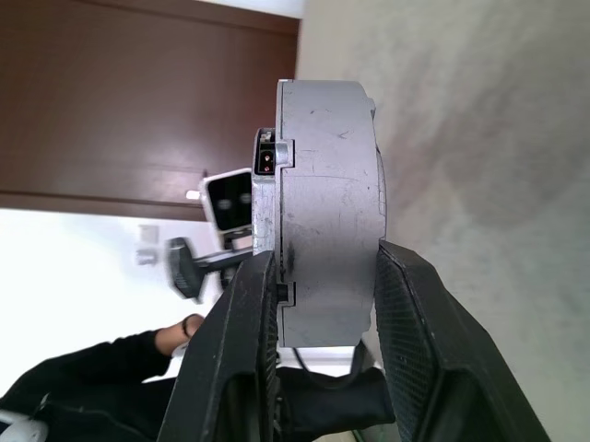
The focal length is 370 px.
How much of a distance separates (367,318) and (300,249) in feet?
0.100

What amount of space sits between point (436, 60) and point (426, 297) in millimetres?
200

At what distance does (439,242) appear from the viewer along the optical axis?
212mm

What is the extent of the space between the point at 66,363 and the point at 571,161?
3.475 ft

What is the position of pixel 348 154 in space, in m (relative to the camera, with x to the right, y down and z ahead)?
(0.016, -0.019, 0.102)

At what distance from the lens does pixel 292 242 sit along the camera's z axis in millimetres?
96

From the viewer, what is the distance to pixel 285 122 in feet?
0.353

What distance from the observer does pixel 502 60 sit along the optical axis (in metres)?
0.168

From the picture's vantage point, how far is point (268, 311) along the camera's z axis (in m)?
0.073

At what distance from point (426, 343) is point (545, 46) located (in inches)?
5.80

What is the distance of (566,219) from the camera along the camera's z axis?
5.25 inches

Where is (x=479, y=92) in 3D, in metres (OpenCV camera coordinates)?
(0.095, -0.065, 0.182)

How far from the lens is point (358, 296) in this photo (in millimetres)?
102

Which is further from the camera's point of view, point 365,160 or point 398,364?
point 365,160

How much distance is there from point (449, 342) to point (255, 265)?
1.70 inches

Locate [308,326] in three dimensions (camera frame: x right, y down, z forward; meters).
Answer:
(0.005, 0.031, 0.107)

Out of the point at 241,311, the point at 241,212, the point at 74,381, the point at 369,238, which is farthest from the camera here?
the point at 74,381

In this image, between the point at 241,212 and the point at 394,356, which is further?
the point at 241,212

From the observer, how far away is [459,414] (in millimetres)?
61

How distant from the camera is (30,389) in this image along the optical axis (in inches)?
32.99

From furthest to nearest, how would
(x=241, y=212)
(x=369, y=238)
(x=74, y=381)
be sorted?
(x=74, y=381)
(x=241, y=212)
(x=369, y=238)

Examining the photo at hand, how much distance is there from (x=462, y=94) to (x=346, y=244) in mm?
148

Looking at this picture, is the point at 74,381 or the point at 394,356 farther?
the point at 74,381
